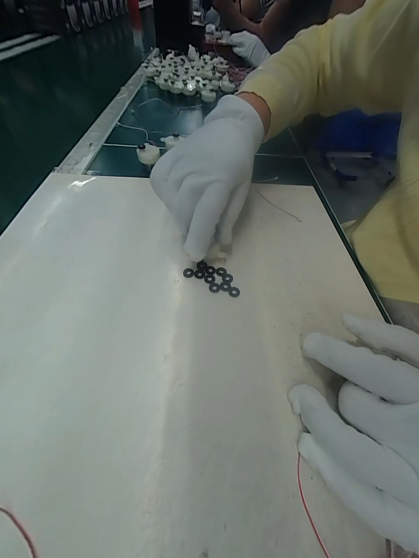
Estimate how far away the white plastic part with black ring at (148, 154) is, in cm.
30.9
